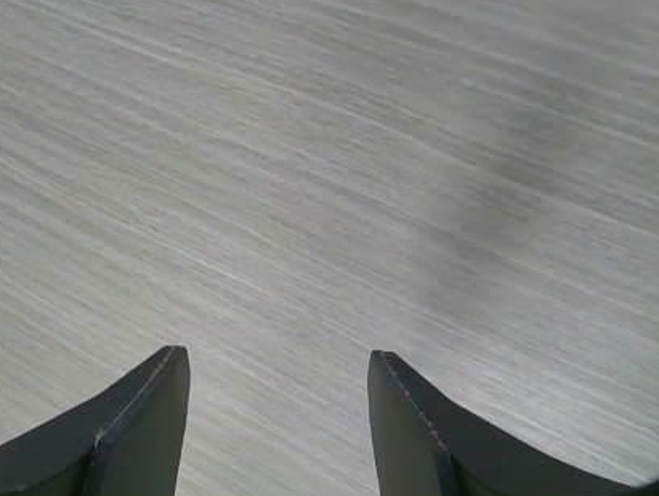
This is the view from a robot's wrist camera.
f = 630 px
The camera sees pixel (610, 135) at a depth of 268 millimeters.
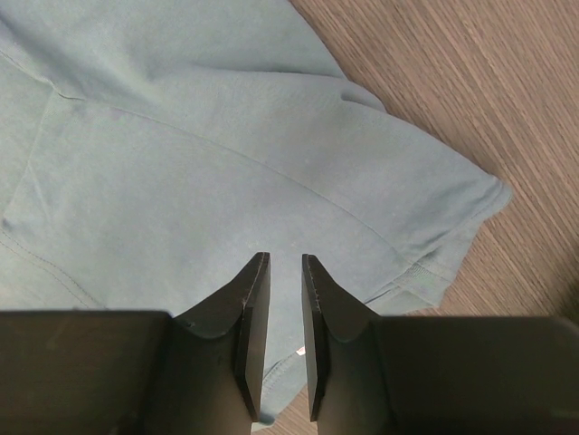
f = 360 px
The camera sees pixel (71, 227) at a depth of 222 millimeters.
